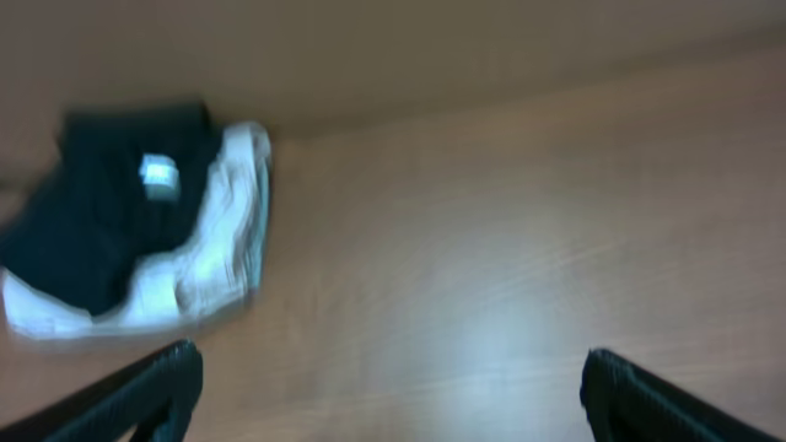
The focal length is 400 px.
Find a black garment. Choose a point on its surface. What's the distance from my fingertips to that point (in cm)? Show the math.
Where the fingertips would meet: at (390, 363), depth ≈ 9.5 cm
Black garment: at (91, 225), depth ≈ 39.9 cm
Ahead = object depth − fingertip depth = 39.9 − 9.5 = 30.4 cm
Right of the fingertips ≈ -30.5 cm
Down from the fingertips ≈ -3.1 cm
Total distance = √(ahead² + right² + down²) = √(30.4² + (-30.5)² + (-3.1)²) = 43.2 cm
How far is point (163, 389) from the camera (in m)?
0.080
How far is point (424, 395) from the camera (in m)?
0.423
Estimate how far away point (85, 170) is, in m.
0.428
